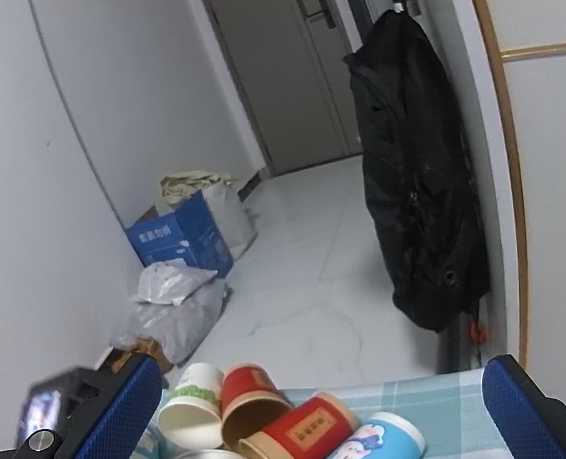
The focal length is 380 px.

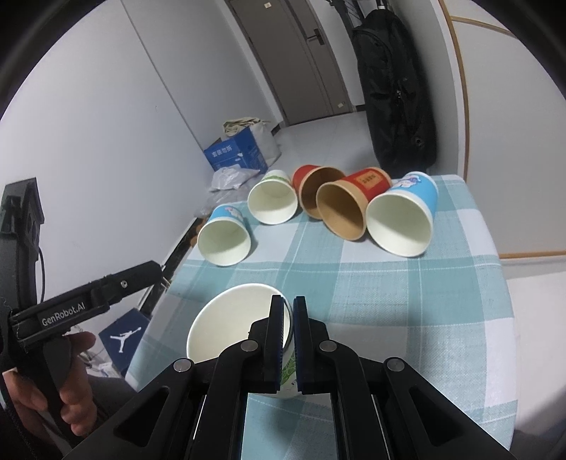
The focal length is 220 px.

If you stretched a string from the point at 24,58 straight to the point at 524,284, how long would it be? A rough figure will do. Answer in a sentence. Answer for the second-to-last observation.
A straight line from the point at 24,58 to the point at 524,284 would be 166 cm long.

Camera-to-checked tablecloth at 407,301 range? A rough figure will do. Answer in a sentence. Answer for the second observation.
By my estimate, the checked tablecloth at 407,301 is 17 cm from the camera.

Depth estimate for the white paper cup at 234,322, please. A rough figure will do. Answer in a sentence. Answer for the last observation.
In camera coordinates, the white paper cup at 234,322 has a depth of 15 cm.

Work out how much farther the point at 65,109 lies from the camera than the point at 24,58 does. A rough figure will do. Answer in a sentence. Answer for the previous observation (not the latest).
The range offset of the point at 65,109 beyond the point at 24,58 is 20 cm.

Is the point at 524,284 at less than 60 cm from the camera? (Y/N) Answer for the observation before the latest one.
Y

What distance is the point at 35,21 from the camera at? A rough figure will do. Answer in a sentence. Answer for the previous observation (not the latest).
In camera coordinates, the point at 35,21 has a depth of 118 cm.

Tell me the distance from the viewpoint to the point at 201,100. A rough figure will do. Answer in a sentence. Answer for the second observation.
Along the camera's viewing axis, the point at 201,100 is 131 cm out.

